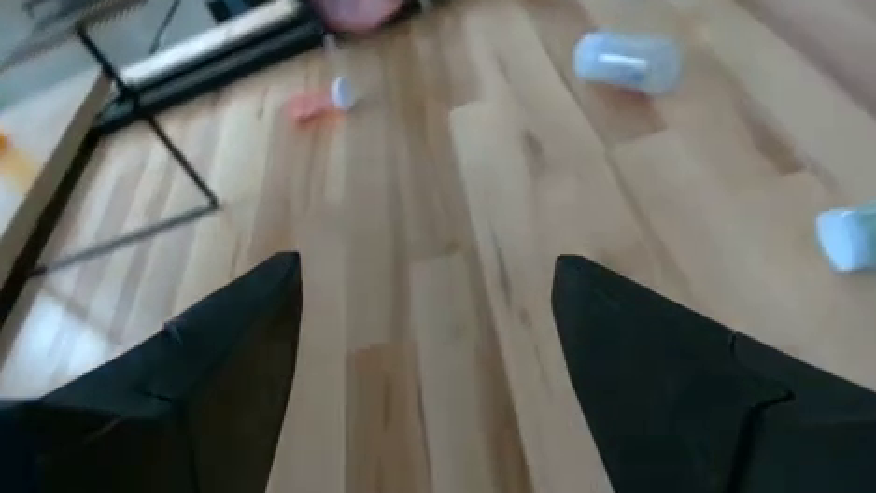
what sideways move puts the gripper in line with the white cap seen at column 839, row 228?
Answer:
18.4 centimetres to the right
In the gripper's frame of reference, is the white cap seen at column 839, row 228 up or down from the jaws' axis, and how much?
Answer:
5.2 centimetres down
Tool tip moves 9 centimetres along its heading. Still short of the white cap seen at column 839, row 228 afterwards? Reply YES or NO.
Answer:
YES
